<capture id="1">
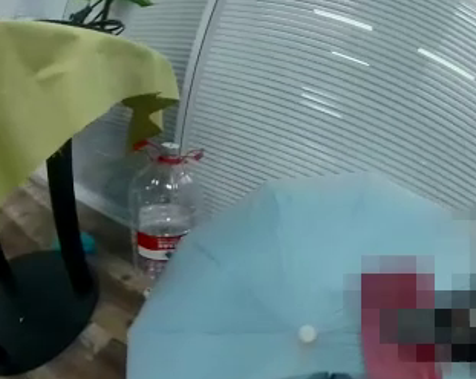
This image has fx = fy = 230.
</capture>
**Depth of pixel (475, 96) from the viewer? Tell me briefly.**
Roughly 488 millimetres.

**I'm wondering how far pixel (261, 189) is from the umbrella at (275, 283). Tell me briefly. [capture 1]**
Approximately 269 millimetres.

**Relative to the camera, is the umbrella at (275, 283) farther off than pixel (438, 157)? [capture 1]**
No.

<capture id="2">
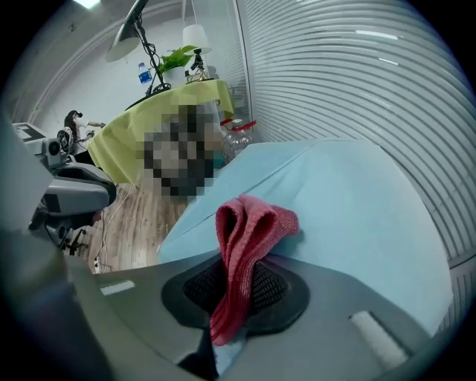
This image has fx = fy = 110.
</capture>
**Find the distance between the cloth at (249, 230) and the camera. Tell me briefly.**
About 75 millimetres from the camera.

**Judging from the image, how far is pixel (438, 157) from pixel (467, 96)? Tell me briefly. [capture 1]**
It's about 226 millimetres.

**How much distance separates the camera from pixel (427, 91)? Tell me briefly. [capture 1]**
Depth: 566 millimetres.

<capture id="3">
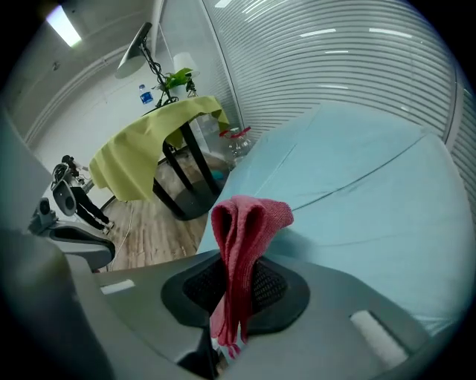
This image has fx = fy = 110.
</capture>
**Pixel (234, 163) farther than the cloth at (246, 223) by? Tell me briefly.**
Depth difference is 771 millimetres.

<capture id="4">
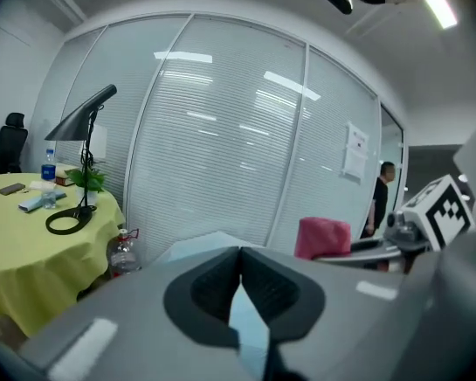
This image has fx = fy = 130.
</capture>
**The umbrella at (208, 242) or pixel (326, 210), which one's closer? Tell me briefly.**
The umbrella at (208, 242) is nearer the lens.

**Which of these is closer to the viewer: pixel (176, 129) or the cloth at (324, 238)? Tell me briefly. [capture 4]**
The cloth at (324, 238).

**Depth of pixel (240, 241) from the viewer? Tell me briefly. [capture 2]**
Depth: 76 millimetres.

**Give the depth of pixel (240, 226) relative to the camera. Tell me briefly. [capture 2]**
Depth: 85 millimetres.

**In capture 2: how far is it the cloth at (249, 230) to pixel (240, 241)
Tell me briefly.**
Best guess: 10 millimetres.

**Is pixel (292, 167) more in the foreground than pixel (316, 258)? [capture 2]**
No.

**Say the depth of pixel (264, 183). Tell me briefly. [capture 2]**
The depth is 180 millimetres.

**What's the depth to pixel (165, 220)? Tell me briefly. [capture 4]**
Looks like 918 millimetres.

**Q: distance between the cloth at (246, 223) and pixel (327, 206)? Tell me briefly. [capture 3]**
I get 110 millimetres.

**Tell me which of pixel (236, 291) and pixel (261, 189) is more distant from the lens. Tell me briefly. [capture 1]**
Pixel (261, 189) is further away.

